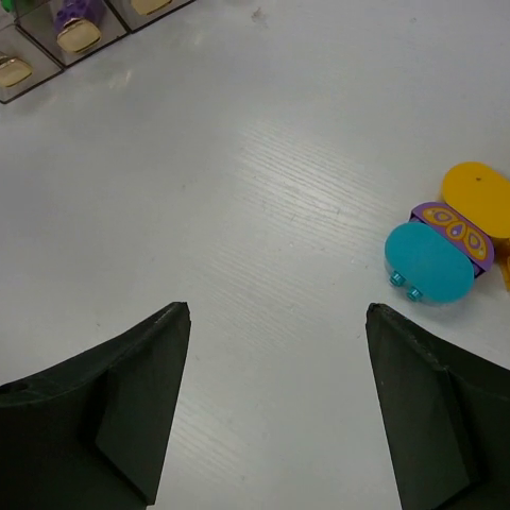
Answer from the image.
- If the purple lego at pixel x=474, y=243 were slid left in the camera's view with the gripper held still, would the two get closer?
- Yes
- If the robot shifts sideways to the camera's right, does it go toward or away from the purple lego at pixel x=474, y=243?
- Toward
